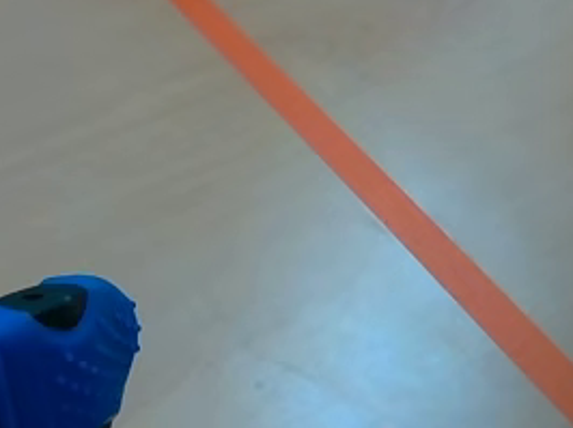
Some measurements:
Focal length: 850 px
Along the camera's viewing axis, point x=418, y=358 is 13.1 inches out.
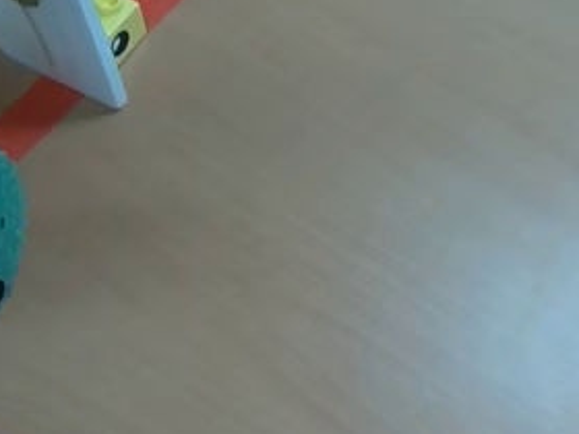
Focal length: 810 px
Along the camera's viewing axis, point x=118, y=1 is 13.1 inches out.
